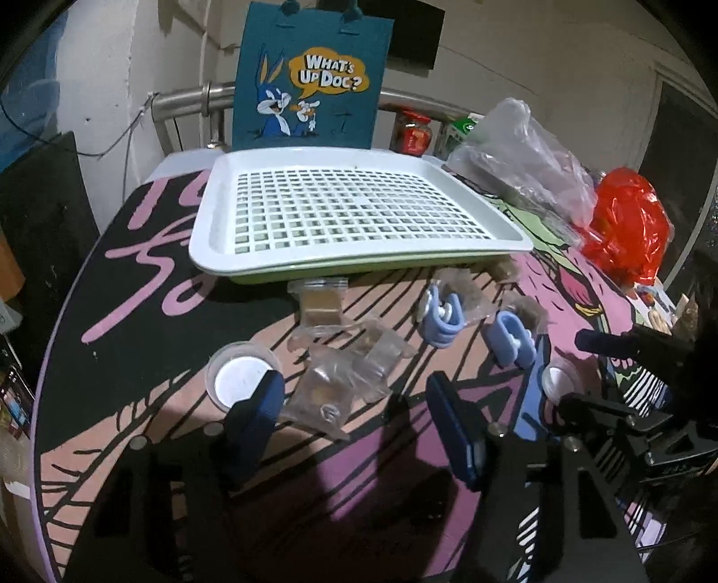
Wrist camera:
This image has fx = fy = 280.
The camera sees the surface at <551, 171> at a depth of 38.2 cm.
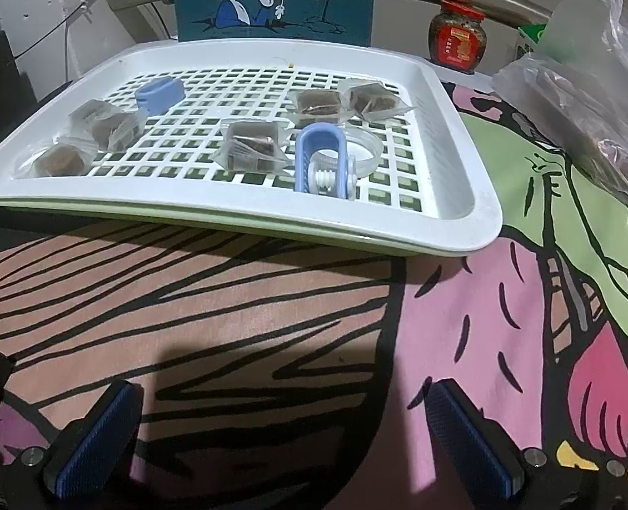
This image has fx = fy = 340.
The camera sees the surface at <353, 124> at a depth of 20.7 cm.
